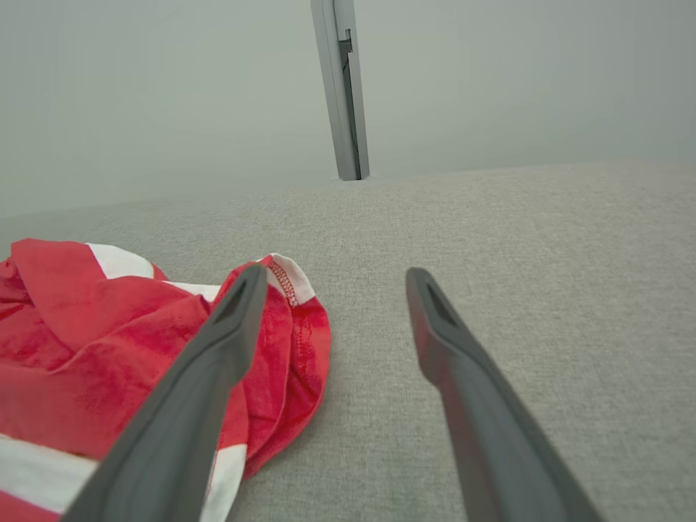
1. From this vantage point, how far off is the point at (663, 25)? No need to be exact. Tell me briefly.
In camera coordinates, the point at (663, 25) has a depth of 499 mm.
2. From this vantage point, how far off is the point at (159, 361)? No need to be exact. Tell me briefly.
In camera coordinates, the point at (159, 361) has a depth of 166 mm.
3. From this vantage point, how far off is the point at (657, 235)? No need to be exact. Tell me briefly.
In camera coordinates, the point at (657, 235) has a depth of 248 mm.
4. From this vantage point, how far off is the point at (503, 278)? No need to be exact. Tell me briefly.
In camera coordinates, the point at (503, 278) has a depth of 230 mm.
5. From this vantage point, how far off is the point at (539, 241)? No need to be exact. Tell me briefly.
In camera coordinates, the point at (539, 241) has a depth of 257 mm.
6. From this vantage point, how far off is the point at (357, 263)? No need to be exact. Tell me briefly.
In camera coordinates, the point at (357, 263) has a depth of 261 mm.
